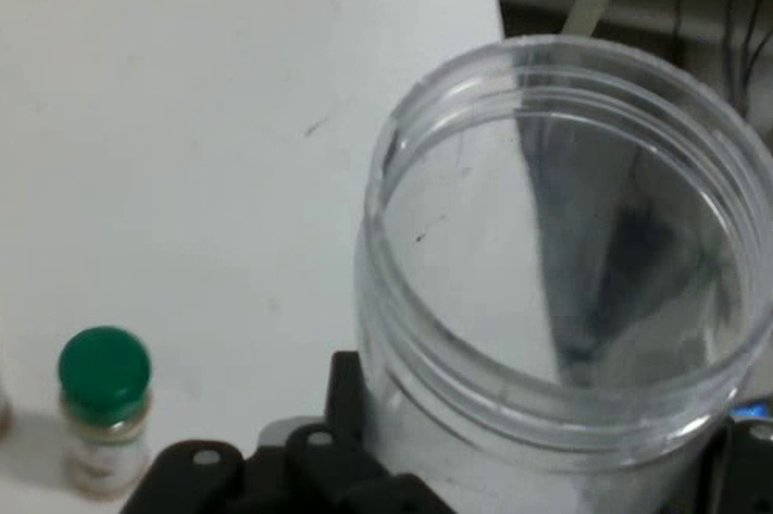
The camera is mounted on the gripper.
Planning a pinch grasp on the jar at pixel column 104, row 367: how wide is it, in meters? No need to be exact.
0.03m

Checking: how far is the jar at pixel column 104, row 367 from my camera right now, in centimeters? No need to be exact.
38cm

